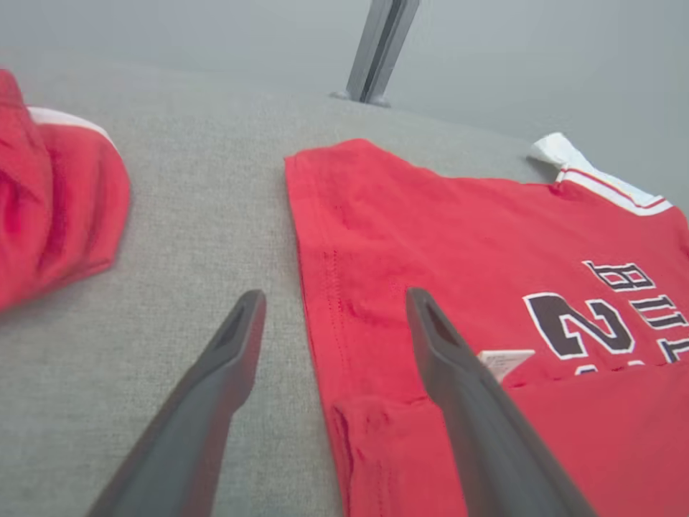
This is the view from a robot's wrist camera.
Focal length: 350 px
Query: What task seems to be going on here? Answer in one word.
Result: Folding
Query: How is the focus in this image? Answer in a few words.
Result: Cloth fairly sharp, gripper fingers blurry
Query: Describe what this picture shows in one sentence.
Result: Two dark gripper fingers reach over a partly folded red jersey with black and white lettering on a grey fabric surface, with another red cloth with a white band at the left.
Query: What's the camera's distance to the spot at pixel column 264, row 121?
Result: 26.4 centimetres
